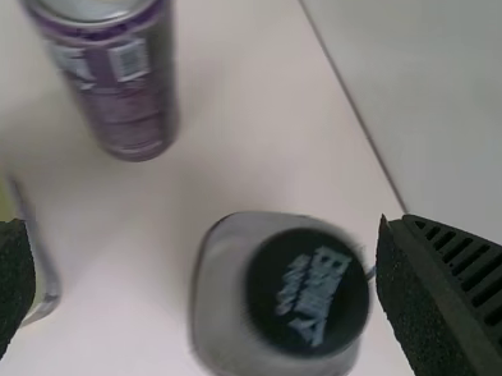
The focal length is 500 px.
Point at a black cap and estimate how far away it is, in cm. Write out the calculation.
Location: (307, 283)
Endpoints: (307, 229), (307, 356)
Size in the image = 356 - 229 = 127 px
True size ≈ 3.6 cm
Distance from the camera = focal length · true size / size in the image = 500 · 3.6 / 127 = 14.2 cm
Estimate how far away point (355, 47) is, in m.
0.32
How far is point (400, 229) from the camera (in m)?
0.11
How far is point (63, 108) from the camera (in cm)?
32.4
